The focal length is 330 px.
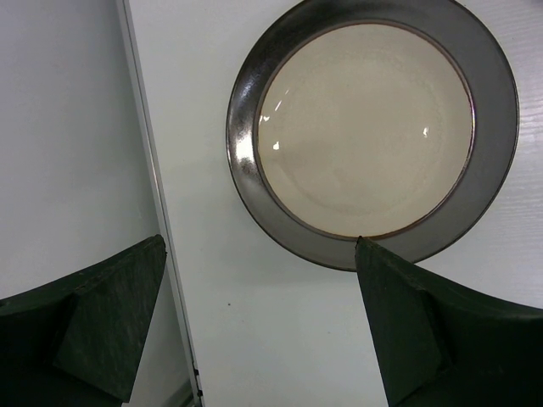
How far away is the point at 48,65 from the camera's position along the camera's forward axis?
0.37 meters

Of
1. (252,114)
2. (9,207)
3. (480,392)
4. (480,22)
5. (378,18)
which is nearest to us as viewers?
(480,392)

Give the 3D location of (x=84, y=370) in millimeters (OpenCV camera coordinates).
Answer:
(-49, 43, 86)

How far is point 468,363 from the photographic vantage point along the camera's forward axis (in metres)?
0.06

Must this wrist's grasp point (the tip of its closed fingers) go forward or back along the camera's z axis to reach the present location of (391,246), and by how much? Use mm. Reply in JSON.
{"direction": "forward", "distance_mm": 120}

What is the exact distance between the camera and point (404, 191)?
28.0cm

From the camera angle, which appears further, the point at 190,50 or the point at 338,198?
the point at 190,50

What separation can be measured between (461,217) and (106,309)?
0.24 metres

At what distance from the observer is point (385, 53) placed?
0.883 feet

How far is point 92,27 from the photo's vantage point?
420 millimetres

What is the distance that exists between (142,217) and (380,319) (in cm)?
41.8

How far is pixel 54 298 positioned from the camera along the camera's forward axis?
7.9cm

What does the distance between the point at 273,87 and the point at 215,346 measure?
293mm

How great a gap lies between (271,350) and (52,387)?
30.9cm

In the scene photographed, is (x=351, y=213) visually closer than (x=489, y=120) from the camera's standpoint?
No

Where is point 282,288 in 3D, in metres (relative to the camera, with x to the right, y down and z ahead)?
(0.008, 0.087, 0.340)

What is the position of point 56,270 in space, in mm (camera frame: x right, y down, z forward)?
(-246, 75, 371)

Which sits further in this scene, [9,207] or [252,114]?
[9,207]

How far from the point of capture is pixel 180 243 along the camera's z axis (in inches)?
14.96

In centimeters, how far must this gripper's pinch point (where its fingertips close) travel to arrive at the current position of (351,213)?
17.0

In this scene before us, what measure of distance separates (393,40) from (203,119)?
192 mm

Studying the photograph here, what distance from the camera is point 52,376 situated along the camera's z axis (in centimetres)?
7.3

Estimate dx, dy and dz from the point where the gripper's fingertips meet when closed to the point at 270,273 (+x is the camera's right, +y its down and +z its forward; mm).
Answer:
(2, 53, 193)

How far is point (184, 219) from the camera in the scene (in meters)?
0.37

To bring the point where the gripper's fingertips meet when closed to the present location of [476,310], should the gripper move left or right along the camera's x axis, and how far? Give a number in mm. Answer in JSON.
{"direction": "right", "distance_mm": 48}

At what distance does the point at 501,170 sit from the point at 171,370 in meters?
0.48

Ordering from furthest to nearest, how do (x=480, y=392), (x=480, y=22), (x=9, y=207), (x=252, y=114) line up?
(x=9, y=207), (x=252, y=114), (x=480, y=22), (x=480, y=392)
